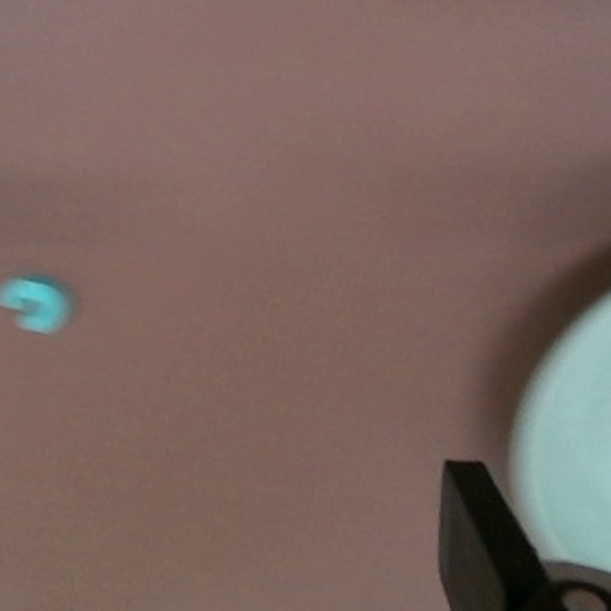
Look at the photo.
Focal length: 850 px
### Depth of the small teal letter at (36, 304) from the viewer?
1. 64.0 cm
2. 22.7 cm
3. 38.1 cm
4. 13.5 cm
3

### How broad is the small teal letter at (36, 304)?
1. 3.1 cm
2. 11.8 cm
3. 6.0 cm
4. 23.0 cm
1

